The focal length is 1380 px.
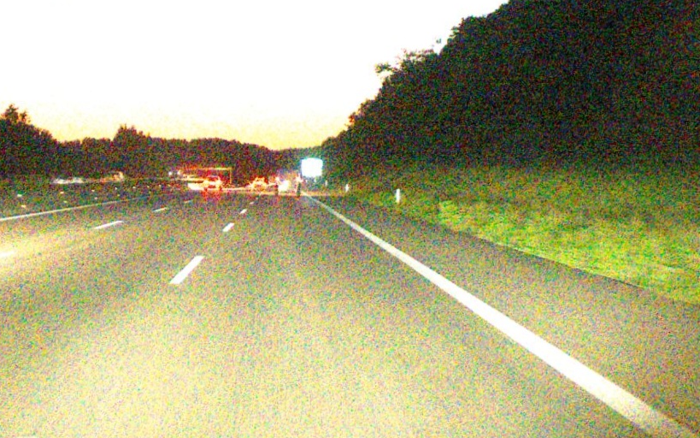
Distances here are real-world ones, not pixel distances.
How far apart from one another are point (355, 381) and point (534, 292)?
903cm

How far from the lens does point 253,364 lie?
11.3m

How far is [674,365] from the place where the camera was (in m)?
11.8

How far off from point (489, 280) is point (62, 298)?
6.99 metres

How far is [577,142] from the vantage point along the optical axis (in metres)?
59.7

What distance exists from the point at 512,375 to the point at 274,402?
233cm

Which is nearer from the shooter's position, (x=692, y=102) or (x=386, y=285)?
(x=386, y=285)

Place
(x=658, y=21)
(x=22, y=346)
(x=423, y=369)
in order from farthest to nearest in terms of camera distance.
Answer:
(x=658, y=21) → (x=22, y=346) → (x=423, y=369)

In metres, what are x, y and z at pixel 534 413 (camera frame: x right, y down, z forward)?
(1.22, 1.22, 9.20)

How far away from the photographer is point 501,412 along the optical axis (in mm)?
9163

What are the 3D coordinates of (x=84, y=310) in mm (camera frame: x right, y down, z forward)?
(-2985, 970, 15460)

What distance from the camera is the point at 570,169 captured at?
49.0m

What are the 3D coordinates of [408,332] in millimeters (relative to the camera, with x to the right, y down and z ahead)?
(581, 1070, 13769)

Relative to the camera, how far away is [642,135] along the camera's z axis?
142 feet

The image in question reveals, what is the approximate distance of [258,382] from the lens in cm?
1026

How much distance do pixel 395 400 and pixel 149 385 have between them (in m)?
1.85

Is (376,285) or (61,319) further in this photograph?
(376,285)

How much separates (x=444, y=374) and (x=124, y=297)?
22.6 ft

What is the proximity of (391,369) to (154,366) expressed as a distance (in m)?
1.90

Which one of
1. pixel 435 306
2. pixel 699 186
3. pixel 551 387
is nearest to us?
pixel 551 387

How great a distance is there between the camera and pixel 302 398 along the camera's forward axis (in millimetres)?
9637

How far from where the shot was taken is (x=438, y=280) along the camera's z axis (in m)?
21.0

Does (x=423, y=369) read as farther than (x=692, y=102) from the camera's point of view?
No
